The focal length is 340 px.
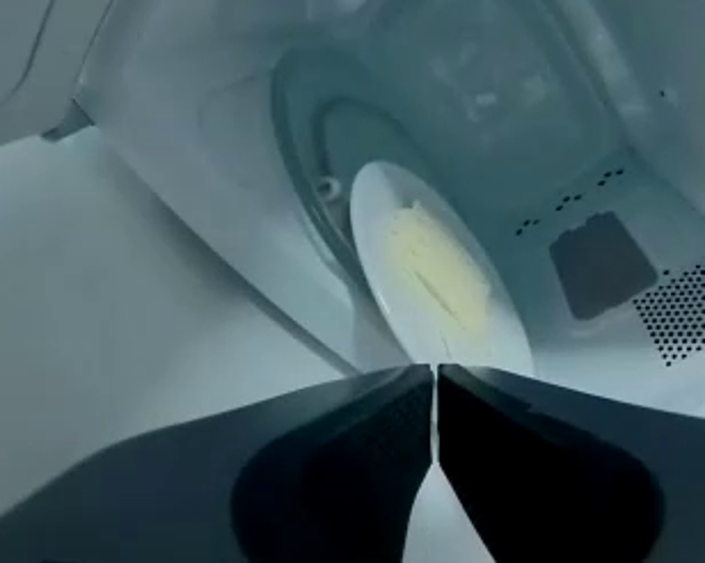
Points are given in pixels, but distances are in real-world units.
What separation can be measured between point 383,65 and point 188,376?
0.973 ft

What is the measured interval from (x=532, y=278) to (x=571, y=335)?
0.250 ft

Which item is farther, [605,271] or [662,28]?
[605,271]

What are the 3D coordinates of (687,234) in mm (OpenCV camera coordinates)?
(238, -21, 177)

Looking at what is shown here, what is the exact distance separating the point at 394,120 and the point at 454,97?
71 mm

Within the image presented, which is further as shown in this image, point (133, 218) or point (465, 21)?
point (465, 21)

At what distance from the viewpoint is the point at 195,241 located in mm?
149

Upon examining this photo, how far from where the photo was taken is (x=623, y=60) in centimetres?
17.8

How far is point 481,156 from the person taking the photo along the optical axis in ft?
1.041

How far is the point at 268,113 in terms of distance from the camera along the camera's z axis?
0.152 m

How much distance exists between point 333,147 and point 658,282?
0.762ft

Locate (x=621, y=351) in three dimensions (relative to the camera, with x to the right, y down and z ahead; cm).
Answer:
(16.7, 5.4, 18.3)

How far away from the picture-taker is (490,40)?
25.1cm

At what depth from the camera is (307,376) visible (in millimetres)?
168

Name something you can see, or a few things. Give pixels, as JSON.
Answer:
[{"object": "plate", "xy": [383, 209]}, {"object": "food", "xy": [438, 273]}]

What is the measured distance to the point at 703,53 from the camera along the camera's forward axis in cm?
9.9

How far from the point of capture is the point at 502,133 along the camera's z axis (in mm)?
300
